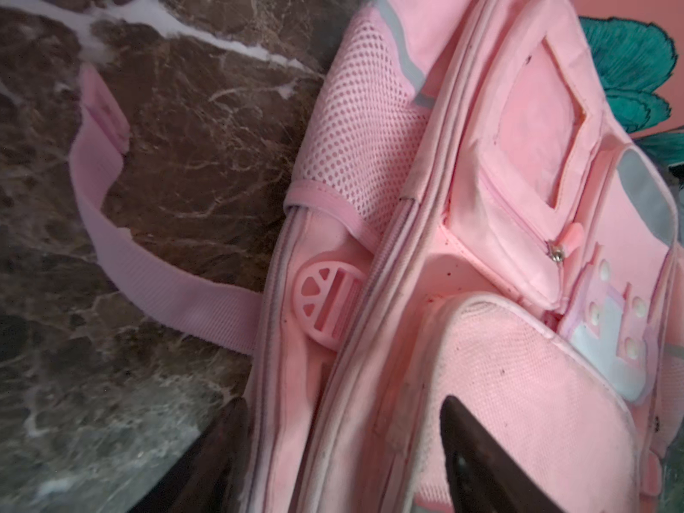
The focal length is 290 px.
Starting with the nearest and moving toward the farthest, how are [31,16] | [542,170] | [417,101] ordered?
[31,16] < [417,101] < [542,170]

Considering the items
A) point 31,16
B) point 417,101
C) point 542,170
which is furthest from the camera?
point 542,170

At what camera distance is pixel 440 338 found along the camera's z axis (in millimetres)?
117

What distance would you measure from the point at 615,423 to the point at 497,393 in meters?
0.128

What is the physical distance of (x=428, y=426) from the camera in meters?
0.106

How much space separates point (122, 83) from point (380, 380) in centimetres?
14.7

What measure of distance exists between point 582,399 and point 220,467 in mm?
205

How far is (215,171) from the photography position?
0.126 metres

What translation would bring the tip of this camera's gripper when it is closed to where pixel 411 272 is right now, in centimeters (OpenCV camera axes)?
(2.9, -4.2, 2.0)

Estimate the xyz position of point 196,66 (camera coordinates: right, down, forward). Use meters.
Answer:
(-0.064, -0.078, 0.123)

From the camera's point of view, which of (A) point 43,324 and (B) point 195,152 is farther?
(B) point 195,152

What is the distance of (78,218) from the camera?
10.3cm

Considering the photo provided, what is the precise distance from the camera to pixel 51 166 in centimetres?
10.0

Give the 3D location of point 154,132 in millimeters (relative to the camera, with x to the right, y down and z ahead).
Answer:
(-76, -47, 115)

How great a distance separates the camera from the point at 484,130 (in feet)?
0.460

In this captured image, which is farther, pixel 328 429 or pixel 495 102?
pixel 495 102

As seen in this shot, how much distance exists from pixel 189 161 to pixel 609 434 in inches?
11.37

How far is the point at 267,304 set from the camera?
104 millimetres

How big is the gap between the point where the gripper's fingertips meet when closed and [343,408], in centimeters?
0.7

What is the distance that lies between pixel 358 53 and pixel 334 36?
4.9 cm

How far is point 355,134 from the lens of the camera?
12.3cm

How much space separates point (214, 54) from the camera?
127mm

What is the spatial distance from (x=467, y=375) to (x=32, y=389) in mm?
164

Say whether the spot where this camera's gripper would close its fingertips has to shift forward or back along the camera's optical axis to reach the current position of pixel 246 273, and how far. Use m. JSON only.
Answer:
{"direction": "forward", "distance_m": 0.036}

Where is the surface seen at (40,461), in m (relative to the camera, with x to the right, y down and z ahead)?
(-0.100, 0.063, 0.097)

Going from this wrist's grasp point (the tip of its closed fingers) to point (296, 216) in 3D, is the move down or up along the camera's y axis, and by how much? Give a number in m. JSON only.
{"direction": "up", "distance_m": 0.063}
